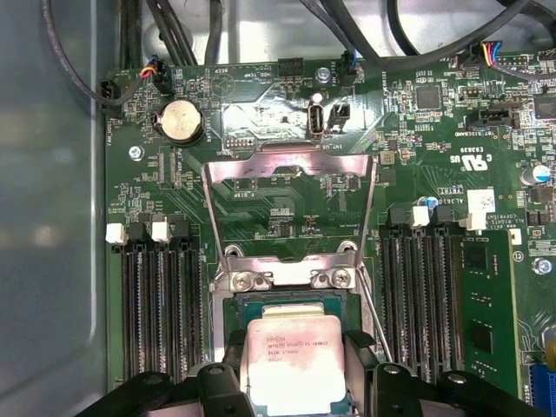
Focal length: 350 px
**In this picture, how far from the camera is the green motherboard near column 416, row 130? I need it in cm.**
17.0

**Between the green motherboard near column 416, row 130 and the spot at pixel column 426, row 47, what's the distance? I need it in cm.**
5.4

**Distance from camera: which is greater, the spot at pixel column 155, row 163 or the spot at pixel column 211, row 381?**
spot at pixel column 155, row 163

